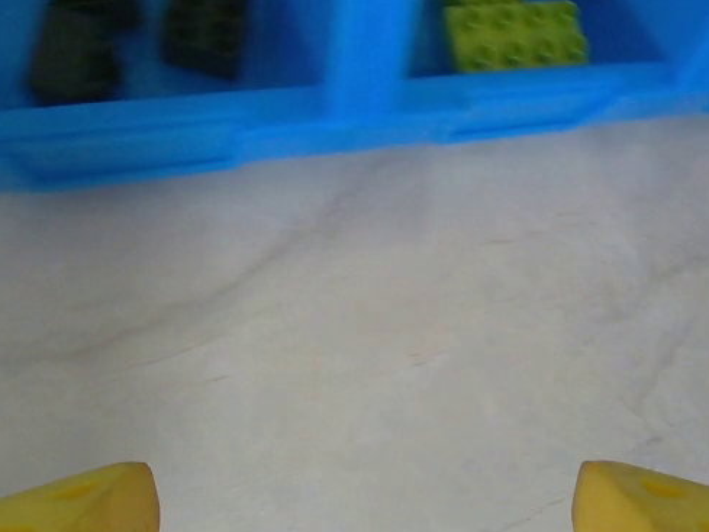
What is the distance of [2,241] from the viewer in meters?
0.211

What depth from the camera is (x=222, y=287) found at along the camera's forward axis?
0.229 meters

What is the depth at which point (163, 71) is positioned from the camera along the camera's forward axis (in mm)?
234

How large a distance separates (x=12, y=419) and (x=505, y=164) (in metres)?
0.233

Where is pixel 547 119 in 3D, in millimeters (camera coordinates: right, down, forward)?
(83, -63, 245)

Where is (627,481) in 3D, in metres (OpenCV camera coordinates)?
(0.038, 0.030, 0.079)

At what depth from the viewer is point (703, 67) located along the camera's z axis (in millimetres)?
232

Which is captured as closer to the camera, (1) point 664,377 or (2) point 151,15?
(2) point 151,15

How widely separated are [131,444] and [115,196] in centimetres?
9.5

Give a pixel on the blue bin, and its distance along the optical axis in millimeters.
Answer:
(340, 118), 193 millimeters

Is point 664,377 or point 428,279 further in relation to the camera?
point 664,377

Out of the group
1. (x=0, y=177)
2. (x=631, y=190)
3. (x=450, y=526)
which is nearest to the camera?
(x=0, y=177)

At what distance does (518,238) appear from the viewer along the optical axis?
0.884ft

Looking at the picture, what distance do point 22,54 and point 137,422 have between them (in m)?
0.149

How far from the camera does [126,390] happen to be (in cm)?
21.3

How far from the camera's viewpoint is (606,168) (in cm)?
29.1

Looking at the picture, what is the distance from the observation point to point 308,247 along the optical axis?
0.241m

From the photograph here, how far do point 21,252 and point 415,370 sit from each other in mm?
162
